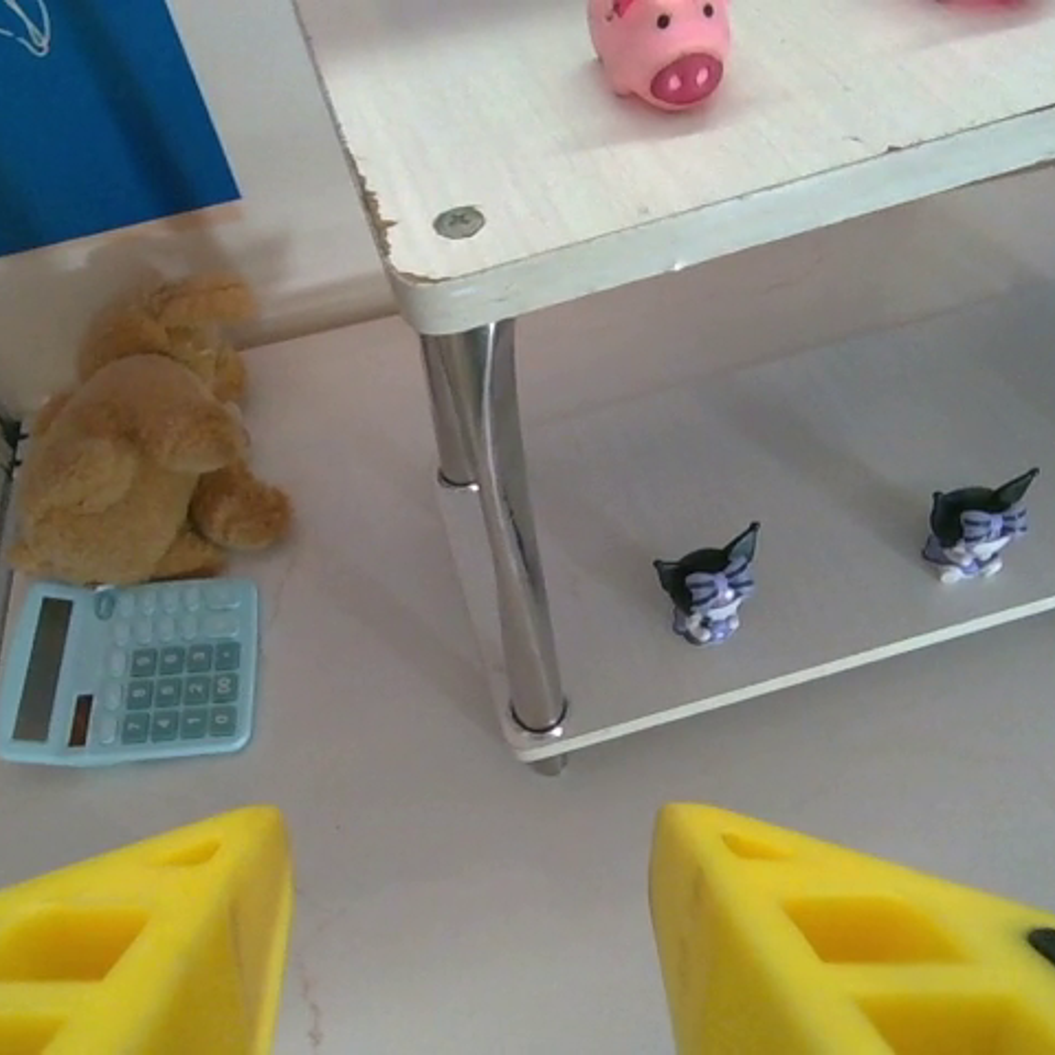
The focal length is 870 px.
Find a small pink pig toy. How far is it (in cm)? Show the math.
Position in the image: (662, 49)
Endpoints: (598, 54), (726, 54)
Size in the image = 726 − 598 = 128 px
Actual size ≈ 3.1 cm
Depth = focal length × actual size / size in the image = 870 × 3.1 / 128 = 21.1 cm
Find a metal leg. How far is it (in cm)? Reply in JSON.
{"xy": [471, 383], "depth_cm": 22.9}
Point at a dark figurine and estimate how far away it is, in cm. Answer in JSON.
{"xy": [706, 583], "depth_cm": 39.4}
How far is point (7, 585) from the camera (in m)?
0.629
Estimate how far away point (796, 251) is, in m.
0.688
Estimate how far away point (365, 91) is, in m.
0.244
